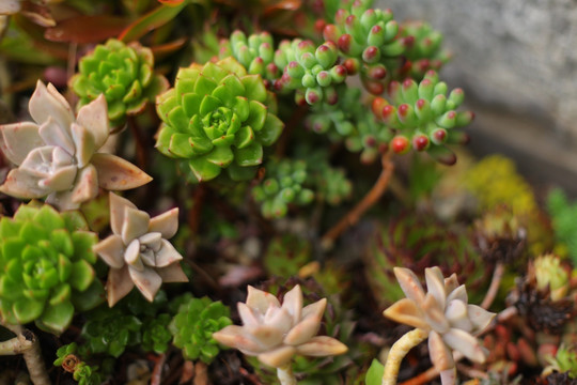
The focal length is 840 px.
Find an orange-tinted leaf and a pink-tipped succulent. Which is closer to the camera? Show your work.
Orange-tinted leaf: at (87, 29), depth ~ 46.4 cm
Pink-tipped succulent: at (279, 328), depth ~ 35.7 cm
Depths: 35.7 < 46.4
Closer: pink-tipped succulent
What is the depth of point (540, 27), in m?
0.549
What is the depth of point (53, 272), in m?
0.366
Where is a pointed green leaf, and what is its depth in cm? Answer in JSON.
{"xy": [58, 317], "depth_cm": 37.4}
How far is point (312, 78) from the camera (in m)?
0.422
